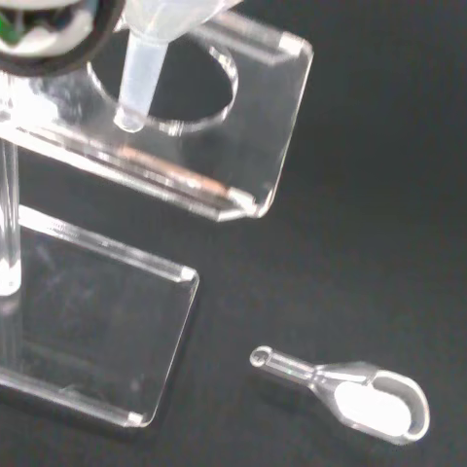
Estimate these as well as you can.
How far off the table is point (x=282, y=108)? 18.6cm
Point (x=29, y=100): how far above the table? 18.2cm
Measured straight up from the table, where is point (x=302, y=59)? 18.6cm
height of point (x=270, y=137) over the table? 18.6cm
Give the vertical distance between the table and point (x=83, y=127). 18.3cm
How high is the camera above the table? 31.3cm
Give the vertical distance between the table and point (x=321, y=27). 0.0cm
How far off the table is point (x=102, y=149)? 18.3cm
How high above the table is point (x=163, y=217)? 0.0cm
